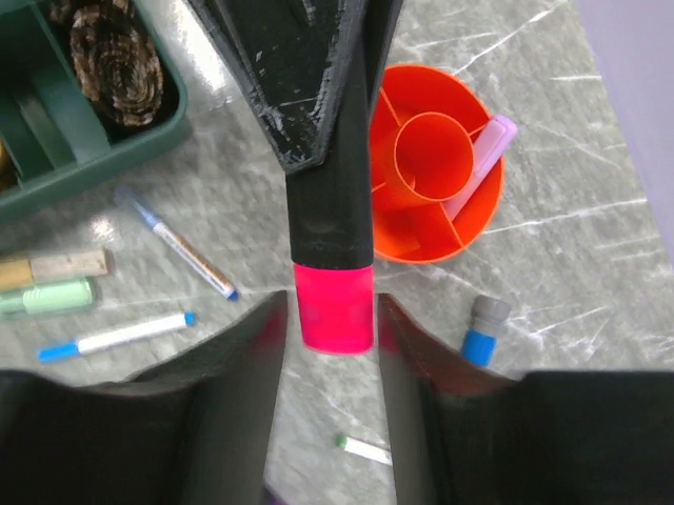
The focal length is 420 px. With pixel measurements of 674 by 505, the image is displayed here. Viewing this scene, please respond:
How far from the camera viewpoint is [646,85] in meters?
0.42

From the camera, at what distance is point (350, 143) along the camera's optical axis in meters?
0.12

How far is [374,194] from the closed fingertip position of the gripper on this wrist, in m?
0.18

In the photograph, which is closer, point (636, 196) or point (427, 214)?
point (427, 214)

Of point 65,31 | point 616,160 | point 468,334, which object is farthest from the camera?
point 616,160

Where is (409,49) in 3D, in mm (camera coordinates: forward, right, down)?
(406, 63, -197)

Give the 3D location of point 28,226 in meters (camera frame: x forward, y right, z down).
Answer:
(0.337, -0.260, -0.019)

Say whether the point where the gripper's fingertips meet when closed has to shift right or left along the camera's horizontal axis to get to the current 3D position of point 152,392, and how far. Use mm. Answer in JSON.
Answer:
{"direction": "left", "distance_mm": 22}

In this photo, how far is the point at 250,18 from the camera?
0.11m

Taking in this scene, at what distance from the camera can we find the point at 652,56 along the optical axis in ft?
1.32

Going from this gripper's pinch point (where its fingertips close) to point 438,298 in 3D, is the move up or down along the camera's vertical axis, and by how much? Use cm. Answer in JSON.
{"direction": "down", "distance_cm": 3.0}

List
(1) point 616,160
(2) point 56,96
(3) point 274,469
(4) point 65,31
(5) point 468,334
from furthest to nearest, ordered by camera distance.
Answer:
(1) point 616,160 > (5) point 468,334 > (3) point 274,469 > (2) point 56,96 > (4) point 65,31

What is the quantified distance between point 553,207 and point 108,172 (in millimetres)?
428

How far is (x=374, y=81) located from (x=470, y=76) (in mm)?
348

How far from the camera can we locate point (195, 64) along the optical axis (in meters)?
0.36

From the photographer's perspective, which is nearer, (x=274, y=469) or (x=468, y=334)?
(x=274, y=469)

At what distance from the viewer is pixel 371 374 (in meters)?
0.41

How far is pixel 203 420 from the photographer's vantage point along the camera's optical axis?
0.06m

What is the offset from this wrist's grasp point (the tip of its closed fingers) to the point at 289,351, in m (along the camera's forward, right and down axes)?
(0.237, -0.047, 0.077)

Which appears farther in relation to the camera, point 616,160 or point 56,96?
point 616,160

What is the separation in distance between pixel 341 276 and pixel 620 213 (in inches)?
18.30

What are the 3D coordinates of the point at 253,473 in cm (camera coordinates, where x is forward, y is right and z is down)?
(9.6, -2.1, 5.3)

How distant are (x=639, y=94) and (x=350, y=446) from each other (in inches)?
18.36

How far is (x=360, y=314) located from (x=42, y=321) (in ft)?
1.09

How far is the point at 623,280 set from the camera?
18.46 inches

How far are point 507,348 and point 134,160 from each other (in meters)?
0.40

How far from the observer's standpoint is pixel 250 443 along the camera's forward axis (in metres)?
0.09
